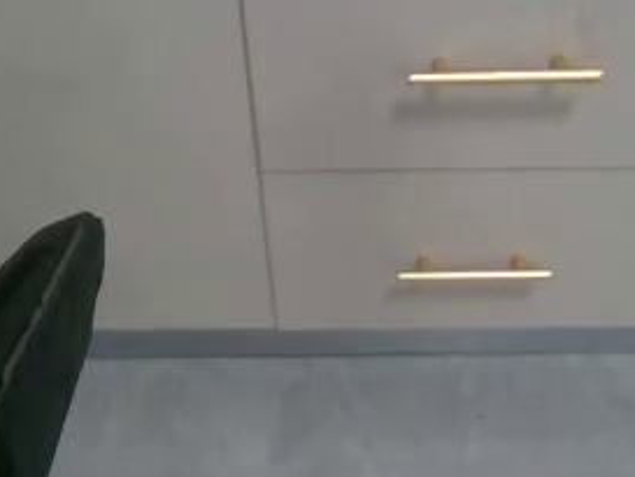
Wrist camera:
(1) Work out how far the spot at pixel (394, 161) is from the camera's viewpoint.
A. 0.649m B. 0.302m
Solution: A
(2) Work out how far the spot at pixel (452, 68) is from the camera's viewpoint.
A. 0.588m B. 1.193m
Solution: A
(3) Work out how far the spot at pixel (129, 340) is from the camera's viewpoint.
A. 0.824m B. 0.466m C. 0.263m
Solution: A
